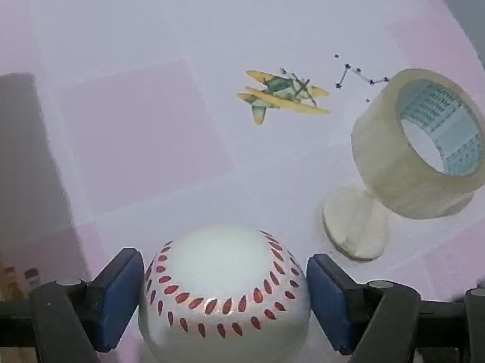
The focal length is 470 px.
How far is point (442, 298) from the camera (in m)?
0.30
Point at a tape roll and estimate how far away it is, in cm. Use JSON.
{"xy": [404, 155], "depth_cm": 27.8}
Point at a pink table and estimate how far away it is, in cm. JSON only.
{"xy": [131, 25], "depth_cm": 33.7}
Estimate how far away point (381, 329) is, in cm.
8.3
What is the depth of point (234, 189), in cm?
29.5
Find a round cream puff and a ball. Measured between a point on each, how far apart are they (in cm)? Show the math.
Round cream puff: pixel (354, 223), depth ≈ 30.2 cm
Ball: pixel (227, 285), depth ≈ 12.3 cm
Gap in the image plane ≈ 8.7 cm
Depth gap = 30.2 - 12.3 = 17.9 cm
Distance = √(gap in the image plane² + depth gap²) = √(8.7² + 17.9²) = 19.9 cm
